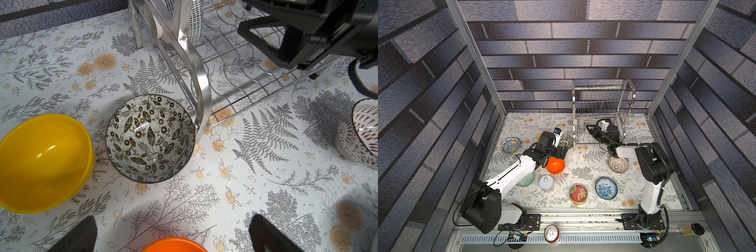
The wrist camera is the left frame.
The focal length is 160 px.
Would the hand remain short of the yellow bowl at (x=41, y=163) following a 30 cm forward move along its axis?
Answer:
No.
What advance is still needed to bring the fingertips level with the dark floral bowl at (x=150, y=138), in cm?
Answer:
The approach-axis offset between the TCP and the dark floral bowl at (x=150, y=138) is 16.4 cm.
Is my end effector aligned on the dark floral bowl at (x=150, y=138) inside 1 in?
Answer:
No.
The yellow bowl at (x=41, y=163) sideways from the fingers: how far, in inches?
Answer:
The side-to-side move that centers the gripper on the yellow bowl at (x=41, y=163) is 7.2 in to the left.
